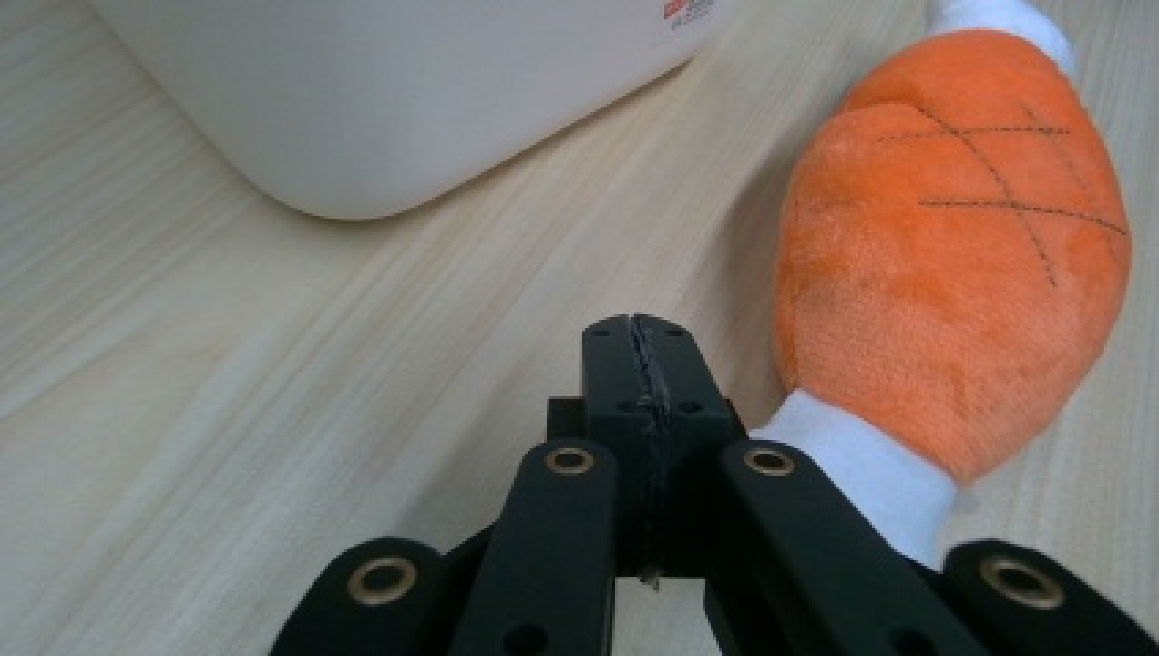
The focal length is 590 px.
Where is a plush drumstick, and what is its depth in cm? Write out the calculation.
Position in the image: (955, 244)
Edges: (806, 151), (1083, 374)
Span in pixels = √((1083 - 806)² + (374 - 151)²) = 356 px
Actual span ≈ 7.3 cm
Distance from the camera = focal length · actual span / span in pixels = 590 · 7.3 / 356 = 12.1 cm
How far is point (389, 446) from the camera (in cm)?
13.1
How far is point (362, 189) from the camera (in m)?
0.137
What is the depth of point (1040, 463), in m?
0.145
